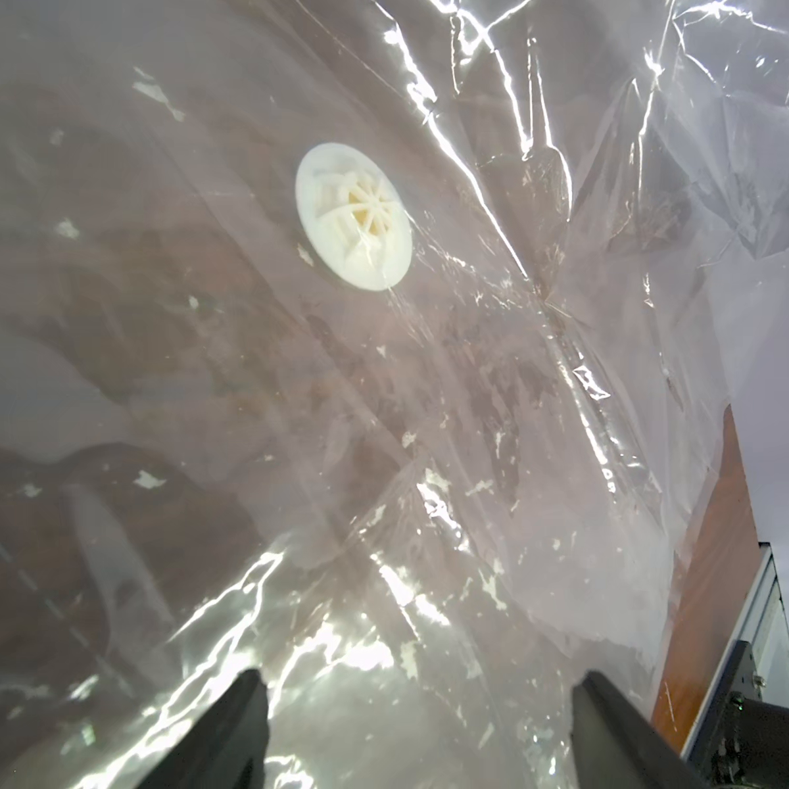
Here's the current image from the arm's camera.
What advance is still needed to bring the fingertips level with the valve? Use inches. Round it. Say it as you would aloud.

Five inches.

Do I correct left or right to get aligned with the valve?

Left.

